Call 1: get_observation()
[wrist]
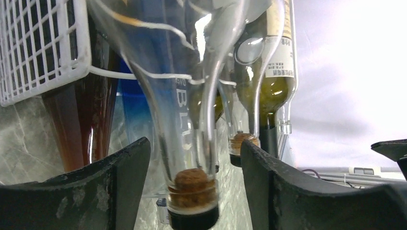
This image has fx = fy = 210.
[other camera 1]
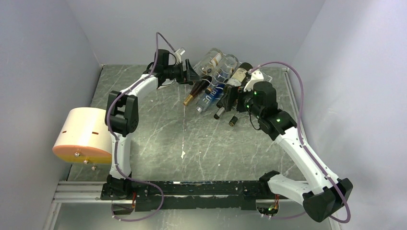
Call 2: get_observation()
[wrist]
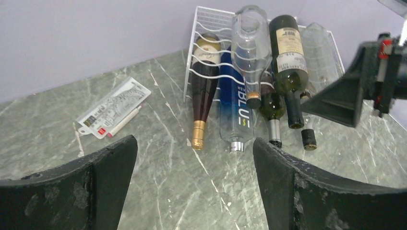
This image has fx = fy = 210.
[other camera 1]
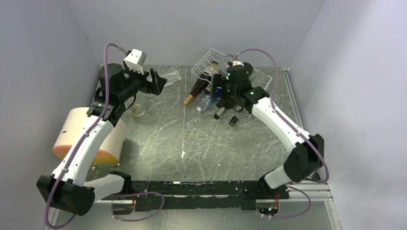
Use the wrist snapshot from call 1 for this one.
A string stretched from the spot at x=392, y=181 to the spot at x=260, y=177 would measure 98.3 centimeters.
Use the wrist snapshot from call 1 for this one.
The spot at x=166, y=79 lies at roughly 10.2 centimeters from the camera.
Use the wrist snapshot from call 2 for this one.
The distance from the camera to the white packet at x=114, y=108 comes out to 51.2 centimeters.
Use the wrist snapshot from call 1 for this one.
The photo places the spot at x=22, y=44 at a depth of 11.5 centimeters.
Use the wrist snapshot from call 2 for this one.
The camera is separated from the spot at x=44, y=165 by 42.8 centimeters.
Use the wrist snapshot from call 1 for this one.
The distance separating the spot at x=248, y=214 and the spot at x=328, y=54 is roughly 49.5 centimeters.
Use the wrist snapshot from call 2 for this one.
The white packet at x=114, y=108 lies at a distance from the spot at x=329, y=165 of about 56.0 centimeters.
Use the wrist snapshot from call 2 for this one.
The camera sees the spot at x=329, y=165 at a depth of 52.2 centimeters.
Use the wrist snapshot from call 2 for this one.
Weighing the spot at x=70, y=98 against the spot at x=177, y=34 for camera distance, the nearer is the spot at x=70, y=98.
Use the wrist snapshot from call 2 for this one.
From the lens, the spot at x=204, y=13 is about 52.4 centimeters away.
